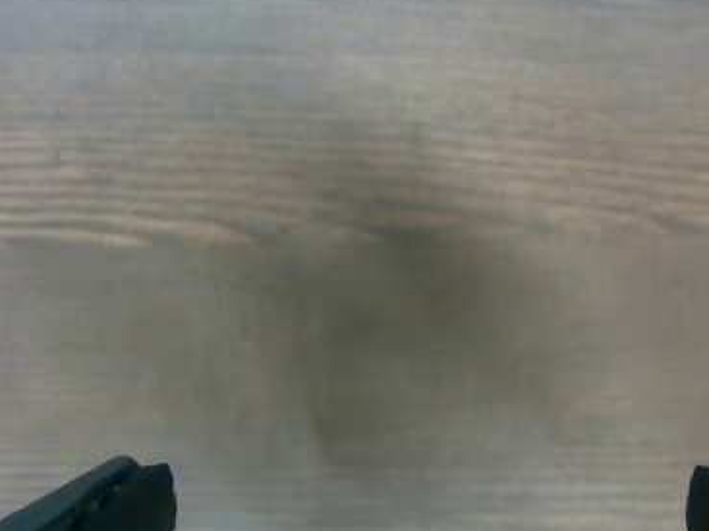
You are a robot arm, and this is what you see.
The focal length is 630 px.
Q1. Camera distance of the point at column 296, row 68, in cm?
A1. Approx. 42.7 cm

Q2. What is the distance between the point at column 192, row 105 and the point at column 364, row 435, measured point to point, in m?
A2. Approx. 0.237 m

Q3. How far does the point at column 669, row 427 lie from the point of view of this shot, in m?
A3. Approx. 0.316 m

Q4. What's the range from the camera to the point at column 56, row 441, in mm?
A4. Approx. 332 mm

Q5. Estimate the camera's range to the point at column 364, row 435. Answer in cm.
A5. Approx. 32.4 cm

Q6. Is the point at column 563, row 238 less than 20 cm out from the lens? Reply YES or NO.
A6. NO

